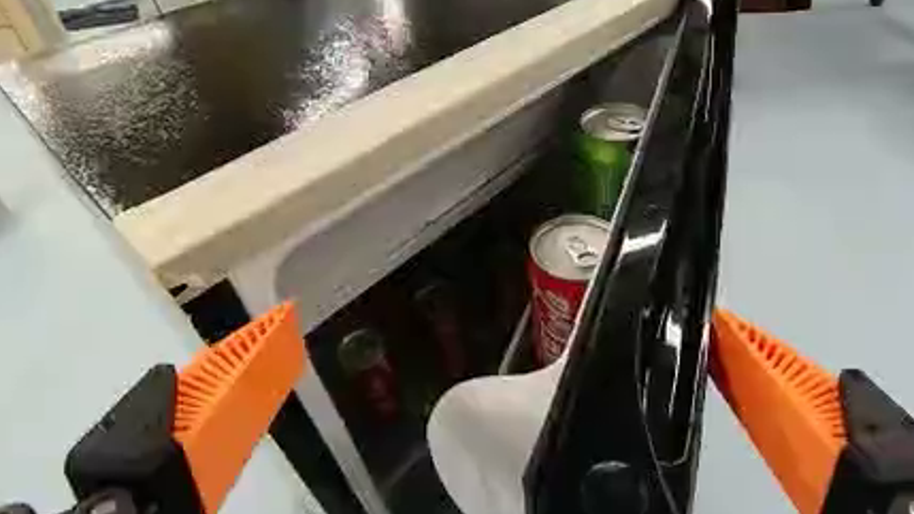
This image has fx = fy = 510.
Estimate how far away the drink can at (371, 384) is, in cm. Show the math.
Physical span ≈ 9.2 cm
Edges: (354, 332), (383, 419)
Span in the image = √((383 − 354)² + (419 − 332)²) = 92 px
Depth = focal length × physical span ÷ span in the image = 510 × 9.2 ÷ 92 = 51.0 cm
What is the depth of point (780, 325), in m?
1.10
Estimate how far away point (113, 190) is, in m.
0.23
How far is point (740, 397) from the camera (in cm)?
16.0
